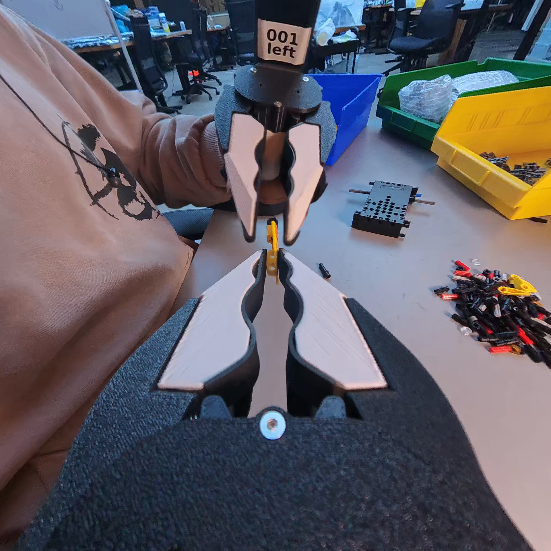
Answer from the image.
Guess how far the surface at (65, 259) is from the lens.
~18.6 centimetres.
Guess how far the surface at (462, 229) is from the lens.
~32.1 centimetres.
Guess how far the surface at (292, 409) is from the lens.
~19.3 centimetres.
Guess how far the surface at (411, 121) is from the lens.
~48.8 centimetres.
